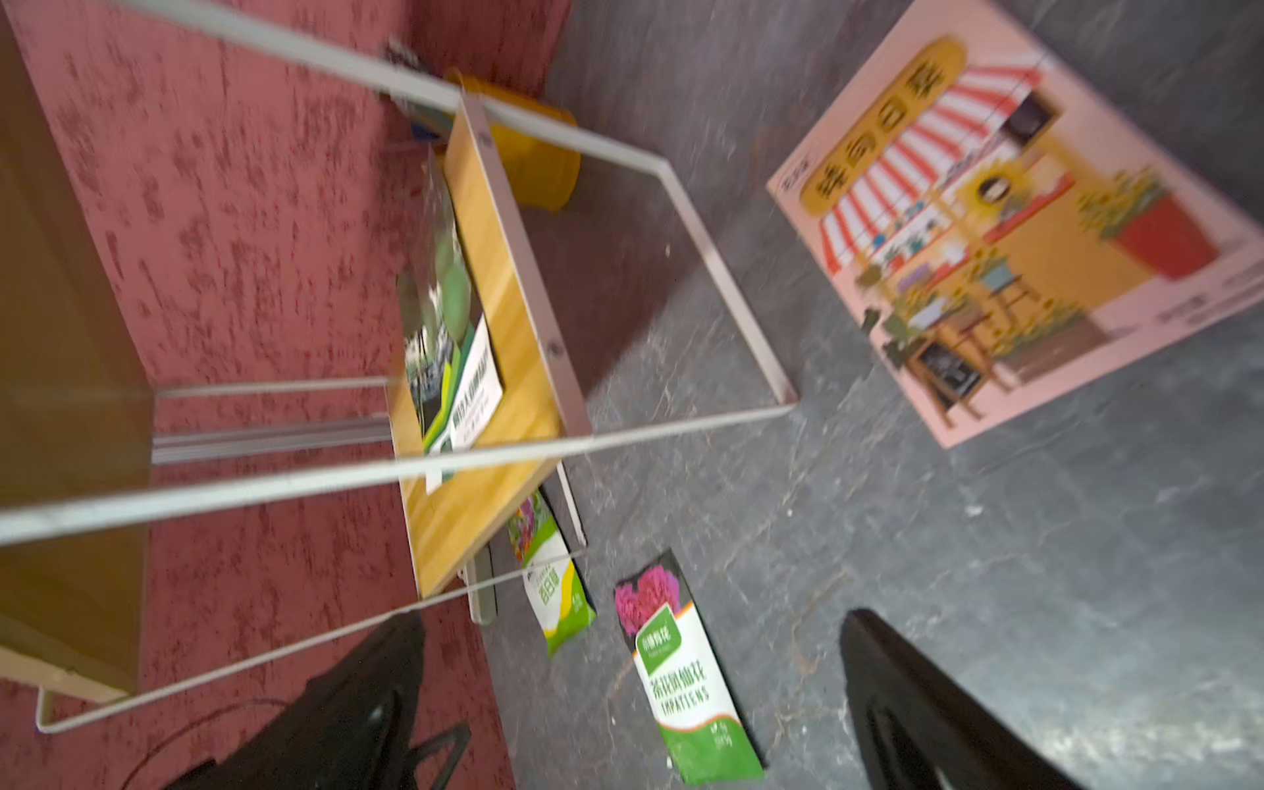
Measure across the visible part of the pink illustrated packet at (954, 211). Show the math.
True span ≈ 17.4 cm
Endpoints: (830, 106), (1131, 362)
Apparent span = √((1131 - 830)² + (362 - 106)²) = 395 px
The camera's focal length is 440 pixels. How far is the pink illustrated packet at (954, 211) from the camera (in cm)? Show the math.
Depth = focal length × true span / apparent span = 440 × 17.4 / 395 = 19.4 cm
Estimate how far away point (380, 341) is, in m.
0.739
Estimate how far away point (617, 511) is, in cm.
42.0
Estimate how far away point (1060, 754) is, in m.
0.185
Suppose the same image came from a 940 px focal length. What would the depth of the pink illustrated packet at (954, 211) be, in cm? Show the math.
Depth = focal length × true span / apparent span = 940 × 17.4 / 395 = 41.4 cm
